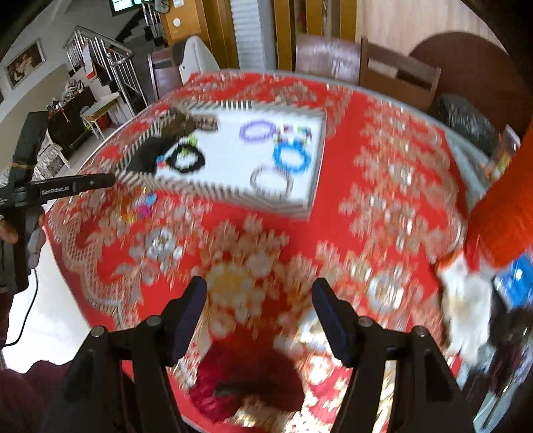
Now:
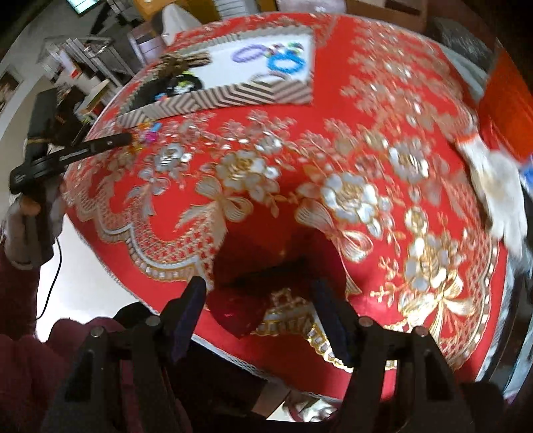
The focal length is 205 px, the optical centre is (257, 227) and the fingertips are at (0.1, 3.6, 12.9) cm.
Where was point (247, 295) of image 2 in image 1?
[223, 396]
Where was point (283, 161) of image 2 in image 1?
[269, 286]
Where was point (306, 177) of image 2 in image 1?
[287, 307]
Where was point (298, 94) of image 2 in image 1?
[298, 211]
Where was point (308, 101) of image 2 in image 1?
[306, 216]
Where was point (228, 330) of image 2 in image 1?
[204, 414]
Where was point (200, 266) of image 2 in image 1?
[184, 365]
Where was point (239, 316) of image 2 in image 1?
[215, 408]
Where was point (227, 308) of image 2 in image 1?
[205, 400]
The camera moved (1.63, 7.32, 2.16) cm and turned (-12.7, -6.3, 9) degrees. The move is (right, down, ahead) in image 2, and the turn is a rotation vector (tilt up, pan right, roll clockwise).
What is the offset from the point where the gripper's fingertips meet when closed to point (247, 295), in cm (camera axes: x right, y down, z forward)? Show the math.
Same point in image 1: (223, 396)
Lens distortion: too large to triangulate
Depth ≈ 15.2 cm
Right of the camera ≈ -0.8 cm
Down from the camera ≈ 5.2 cm
From the fingertips = (right, down, depth) - fingertips = (-0.8, 5.2, 15.2) - (0.1, 3.6, 12.9) = (-0.9, 1.6, 2.3) cm
Between the fingers? no
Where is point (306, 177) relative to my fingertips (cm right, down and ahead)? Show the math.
Same point in image 1: (287, 307)
Lens distortion: too large to triangulate
Depth ≈ 17.5 cm
Right of the camera ≈ 4.4 cm
Down from the camera ≈ -4.5 cm
From the fingertips = (right, down, depth) - fingertips = (4.4, -4.5, 17.5) - (0.1, 3.6, 12.9) = (4.3, -8.1, 4.6) cm
Between the fingers? no
